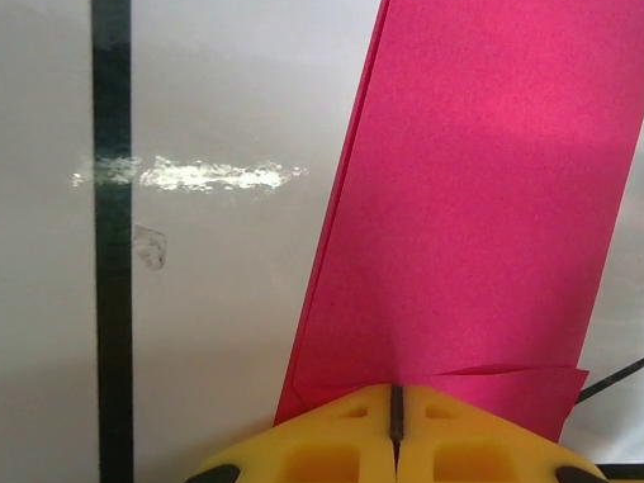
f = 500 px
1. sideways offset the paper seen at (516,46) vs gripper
Right: 2.4 centimetres.
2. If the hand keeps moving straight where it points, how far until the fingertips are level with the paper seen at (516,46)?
3.6 centimetres.
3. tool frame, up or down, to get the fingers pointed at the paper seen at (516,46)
Up.
